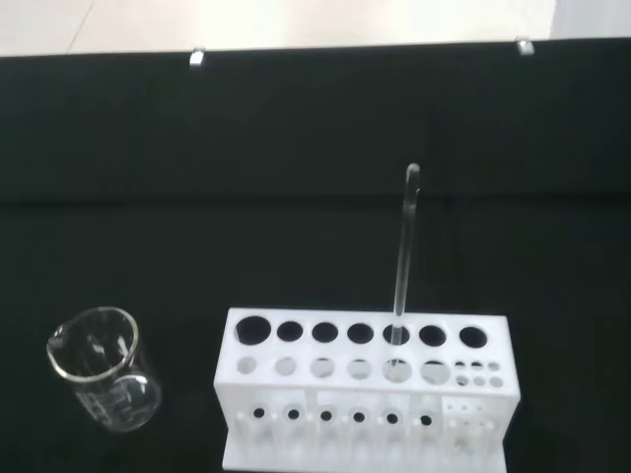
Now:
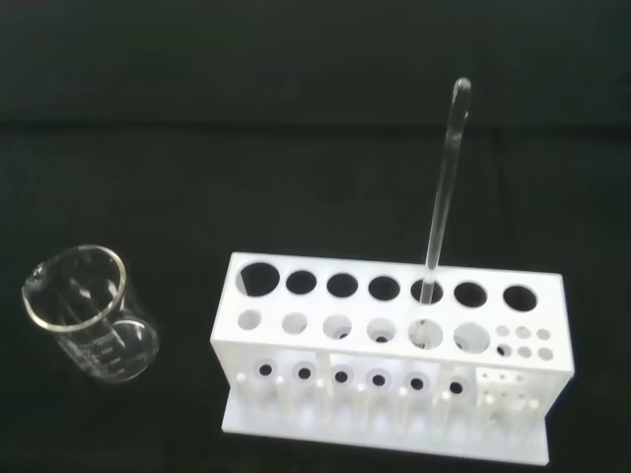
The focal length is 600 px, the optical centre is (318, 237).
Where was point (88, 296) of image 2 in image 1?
[102, 352]
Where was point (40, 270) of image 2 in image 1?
[61, 330]
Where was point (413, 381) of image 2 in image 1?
[389, 416]
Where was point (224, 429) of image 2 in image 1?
[224, 466]
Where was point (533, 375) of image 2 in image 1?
[488, 403]
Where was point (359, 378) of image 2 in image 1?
[342, 413]
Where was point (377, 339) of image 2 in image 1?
[356, 377]
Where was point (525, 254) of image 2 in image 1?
[479, 302]
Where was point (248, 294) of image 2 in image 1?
[245, 343]
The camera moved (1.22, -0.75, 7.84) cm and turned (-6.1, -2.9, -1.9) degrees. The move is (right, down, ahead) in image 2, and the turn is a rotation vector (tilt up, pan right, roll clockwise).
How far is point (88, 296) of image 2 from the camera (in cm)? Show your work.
In image 1: (102, 352)
Lens distortion: small
Corrected for the turn = (102, 352) rotated by (6.1, 2.9, 1.9) degrees = (136, 279)
Shift in x = 136 − 88 = 48 px
Pixels from centre = 136 − 318 = -182 px
Depth = (focal length × move right − pixels from centre × move ahead) ÷ shift = (600 × 1.22 − (-182) × 7.84) ÷ 48 = (732 − (-1426.88)) ÷ 48 = 2158.88 ÷ 48 = 45.0 cm
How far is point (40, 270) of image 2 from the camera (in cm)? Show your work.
In image 1: (61, 330)
Lens distortion: small
Corrected for the turn = (61, 330) rotated by (6.1, 2.9, 1.9) degrees = (97, 256)
Shift in x = 97 − 40 = 57 px
Pixels from centre = 97 − 318 = -221 px
Depth = (focal length × move right − pixels from centre × move ahead) ÷ shift = (600 × 1.22 − (-221) × 7.84) ÷ 57 = (732 − (-1732.64)) ÷ 57 = 2464.64 ÷ 57 = 43.2 cm
